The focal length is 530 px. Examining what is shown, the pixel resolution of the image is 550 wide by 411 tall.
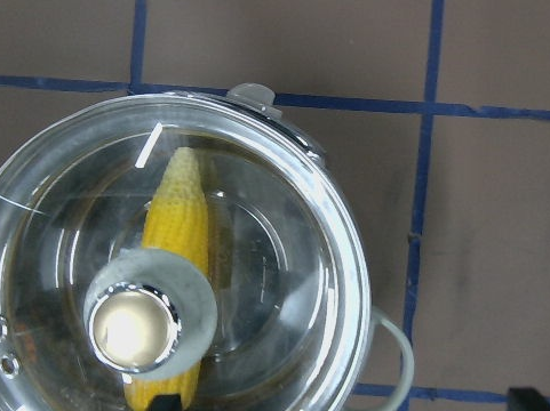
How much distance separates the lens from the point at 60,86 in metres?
0.449

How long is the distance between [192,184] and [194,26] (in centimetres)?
15.2

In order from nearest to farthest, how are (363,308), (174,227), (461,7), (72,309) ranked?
1. (363,308)
2. (174,227)
3. (72,309)
4. (461,7)

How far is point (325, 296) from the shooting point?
1.256 feet

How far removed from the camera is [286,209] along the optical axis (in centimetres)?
38.5

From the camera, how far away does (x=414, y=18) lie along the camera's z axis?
426mm

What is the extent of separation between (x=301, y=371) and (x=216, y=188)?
0.466 feet

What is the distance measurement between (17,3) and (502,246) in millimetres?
446

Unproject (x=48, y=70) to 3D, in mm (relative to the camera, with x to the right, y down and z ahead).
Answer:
(-186, -112, 449)

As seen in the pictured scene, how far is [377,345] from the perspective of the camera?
0.441 metres

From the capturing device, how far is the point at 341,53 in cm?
43.1

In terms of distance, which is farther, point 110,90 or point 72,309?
point 110,90

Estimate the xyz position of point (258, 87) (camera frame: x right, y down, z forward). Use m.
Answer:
(-0.010, -0.077, 0.349)

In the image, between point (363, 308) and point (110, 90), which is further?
point (110, 90)

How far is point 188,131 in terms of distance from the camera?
1.051ft

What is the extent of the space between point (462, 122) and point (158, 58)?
254mm

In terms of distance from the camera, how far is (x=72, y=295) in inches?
15.23

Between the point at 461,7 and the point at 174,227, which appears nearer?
the point at 174,227

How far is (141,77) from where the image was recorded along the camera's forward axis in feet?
1.456

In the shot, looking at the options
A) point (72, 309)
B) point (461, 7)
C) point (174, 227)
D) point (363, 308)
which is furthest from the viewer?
point (461, 7)

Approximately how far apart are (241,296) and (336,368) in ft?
0.372

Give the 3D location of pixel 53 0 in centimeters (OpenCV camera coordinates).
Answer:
(-18.1, -16.8, 44.6)

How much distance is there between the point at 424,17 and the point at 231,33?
0.515 ft
